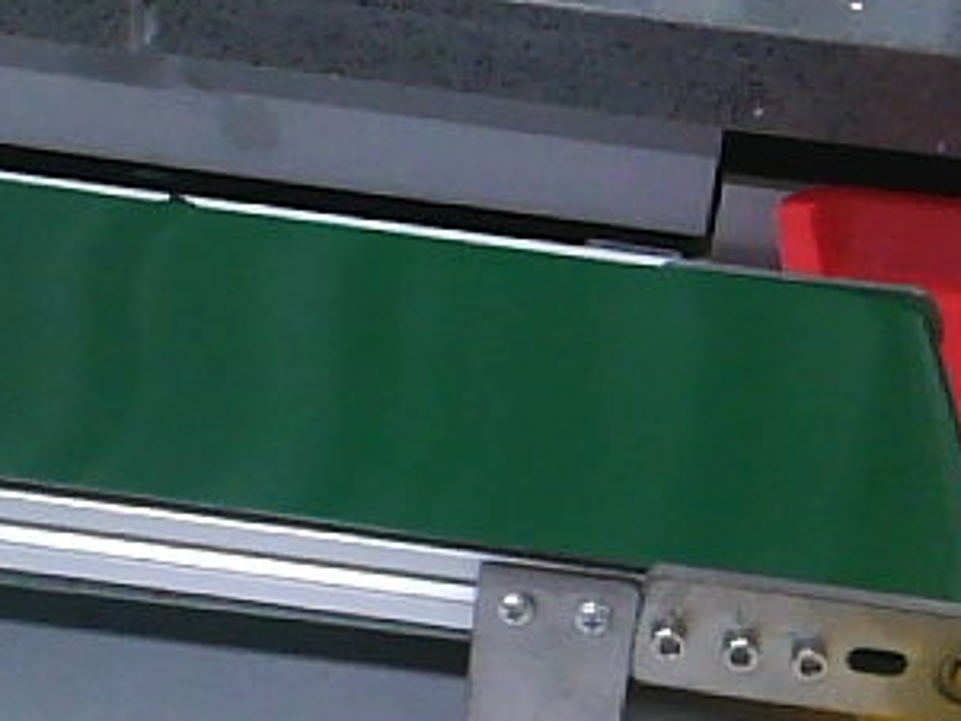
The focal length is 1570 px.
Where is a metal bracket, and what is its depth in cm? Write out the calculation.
Location: (550, 646)
Endpoints: (471, 690), (623, 703)
Span in pixels = √((623 − 471)² + (703 − 690)²) = 153 px
Physical span ≈ 3.2 cm
Depth = focal length × physical span ÷ span in pixels = 1570 × 3.2 ÷ 153 = 32.8 cm
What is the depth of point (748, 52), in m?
0.575
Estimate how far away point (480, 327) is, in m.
0.401
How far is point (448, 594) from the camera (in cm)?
32.2
